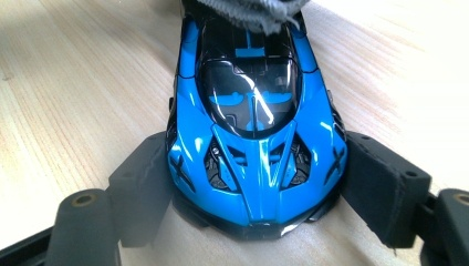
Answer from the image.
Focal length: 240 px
Q: If the camera's axes are x right, y down, z forward, what are the coordinates of the blue toy car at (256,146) relative to the camera, in centimeters?
A: (0.8, 0.5, 8.7)
